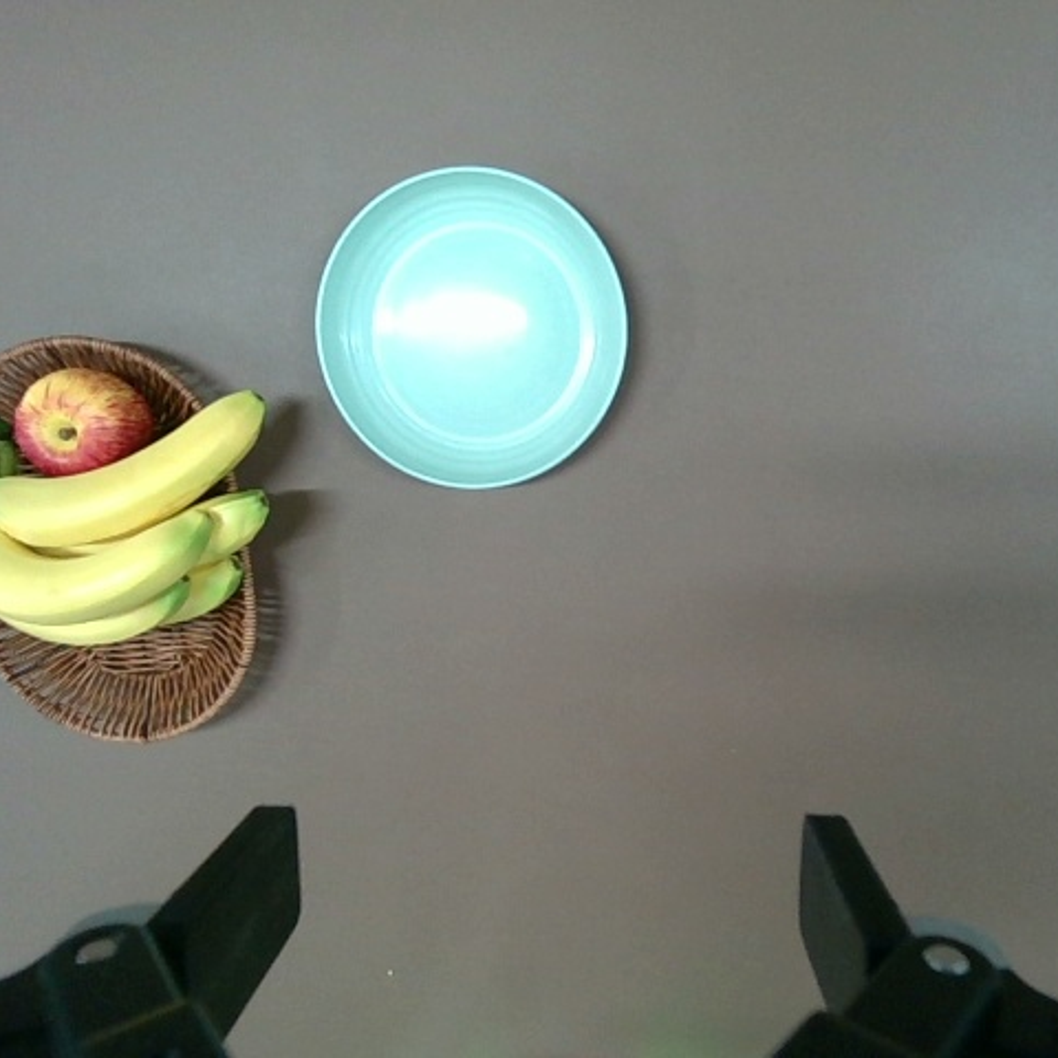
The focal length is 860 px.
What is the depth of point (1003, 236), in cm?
53.2
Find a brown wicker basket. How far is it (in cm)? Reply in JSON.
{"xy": [115, 695], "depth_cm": 61.1}
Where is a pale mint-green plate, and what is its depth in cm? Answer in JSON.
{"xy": [472, 325], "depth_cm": 55.5}
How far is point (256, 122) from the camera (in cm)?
54.4
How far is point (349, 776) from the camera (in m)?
0.634
